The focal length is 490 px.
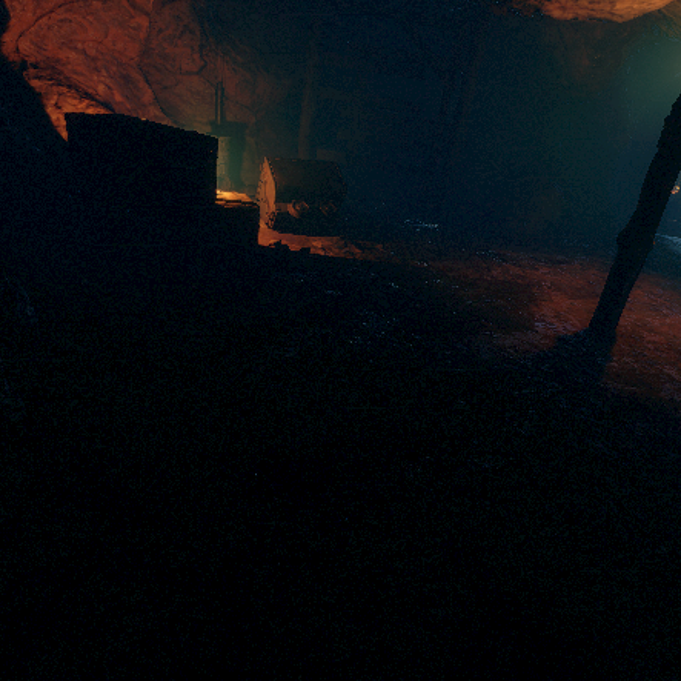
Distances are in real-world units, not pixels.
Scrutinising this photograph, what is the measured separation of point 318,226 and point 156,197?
3602 mm

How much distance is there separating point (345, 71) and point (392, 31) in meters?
1.44

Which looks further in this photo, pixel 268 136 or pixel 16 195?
pixel 268 136

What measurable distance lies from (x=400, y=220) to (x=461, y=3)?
4.54 metres

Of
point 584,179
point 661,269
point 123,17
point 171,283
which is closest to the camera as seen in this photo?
point 171,283

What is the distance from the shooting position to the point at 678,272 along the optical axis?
35.9 ft

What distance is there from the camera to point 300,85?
1168 centimetres

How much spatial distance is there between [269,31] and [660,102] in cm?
1127

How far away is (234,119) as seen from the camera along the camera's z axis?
1163cm

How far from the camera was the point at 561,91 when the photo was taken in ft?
36.9

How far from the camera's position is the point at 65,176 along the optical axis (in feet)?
24.7

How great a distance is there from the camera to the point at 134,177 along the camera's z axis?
681cm

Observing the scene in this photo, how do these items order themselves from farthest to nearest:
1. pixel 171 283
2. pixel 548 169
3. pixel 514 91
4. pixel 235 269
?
pixel 548 169, pixel 514 91, pixel 235 269, pixel 171 283

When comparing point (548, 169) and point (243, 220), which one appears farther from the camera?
point (548, 169)

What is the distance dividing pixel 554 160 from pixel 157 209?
409 inches

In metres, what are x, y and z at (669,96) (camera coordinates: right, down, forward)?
(9.45, -7.05, 13.55)

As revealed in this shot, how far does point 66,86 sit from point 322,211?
15.5 feet

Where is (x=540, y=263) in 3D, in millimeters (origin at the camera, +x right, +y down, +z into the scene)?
(4083, -1598, 9817)

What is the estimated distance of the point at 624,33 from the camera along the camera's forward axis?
9.98 metres

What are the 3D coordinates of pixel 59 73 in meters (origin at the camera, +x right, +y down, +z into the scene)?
(-4.82, -4.63, 8.54)

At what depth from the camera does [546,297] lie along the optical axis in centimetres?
814

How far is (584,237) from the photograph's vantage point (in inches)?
501

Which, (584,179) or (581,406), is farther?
(584,179)
